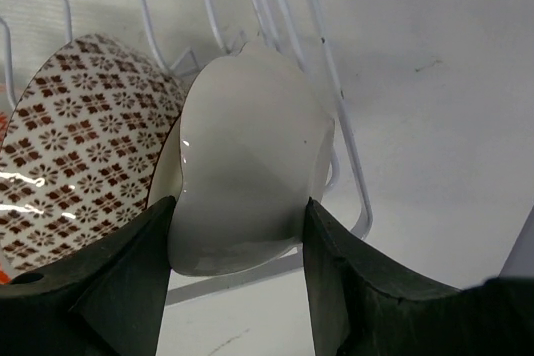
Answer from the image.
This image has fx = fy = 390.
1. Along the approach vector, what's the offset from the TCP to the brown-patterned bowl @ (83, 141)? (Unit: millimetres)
7mm.
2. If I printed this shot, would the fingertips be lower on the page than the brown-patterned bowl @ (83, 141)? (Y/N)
Y.
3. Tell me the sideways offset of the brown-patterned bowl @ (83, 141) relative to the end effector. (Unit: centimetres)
5.1cm left.
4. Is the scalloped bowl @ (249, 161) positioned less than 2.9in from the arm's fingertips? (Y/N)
Y.
